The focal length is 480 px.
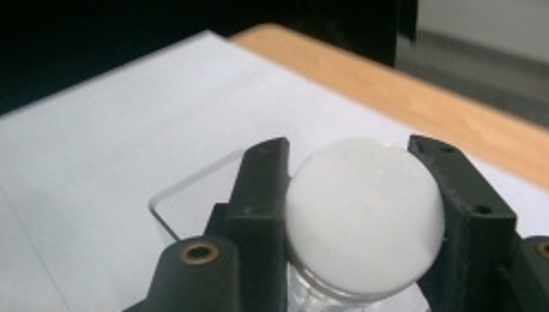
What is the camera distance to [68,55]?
101.0 cm

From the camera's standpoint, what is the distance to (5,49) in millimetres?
928

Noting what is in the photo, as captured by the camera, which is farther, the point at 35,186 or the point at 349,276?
the point at 35,186

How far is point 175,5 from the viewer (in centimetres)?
113.4

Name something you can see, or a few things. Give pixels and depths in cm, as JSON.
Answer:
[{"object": "small bottle", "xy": [364, 217], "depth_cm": 8.3}]

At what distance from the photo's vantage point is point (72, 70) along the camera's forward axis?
1.029m

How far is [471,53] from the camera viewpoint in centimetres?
169.9

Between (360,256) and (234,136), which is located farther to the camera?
(234,136)

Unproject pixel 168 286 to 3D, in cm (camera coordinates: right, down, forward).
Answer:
(-1.4, 1.7, 6.4)

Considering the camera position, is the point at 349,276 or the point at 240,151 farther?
the point at 240,151

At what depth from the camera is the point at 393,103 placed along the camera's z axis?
1.586ft

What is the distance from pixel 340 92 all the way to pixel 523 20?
130.6 centimetres

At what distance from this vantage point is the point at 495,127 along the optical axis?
0.430 meters

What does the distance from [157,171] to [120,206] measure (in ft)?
0.149

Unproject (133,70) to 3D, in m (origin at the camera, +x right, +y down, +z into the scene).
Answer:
(-0.165, -0.101, 0.571)

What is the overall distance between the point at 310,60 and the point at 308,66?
17 mm

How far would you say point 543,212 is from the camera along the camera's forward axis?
31.6cm

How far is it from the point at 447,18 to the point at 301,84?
144.7 centimetres
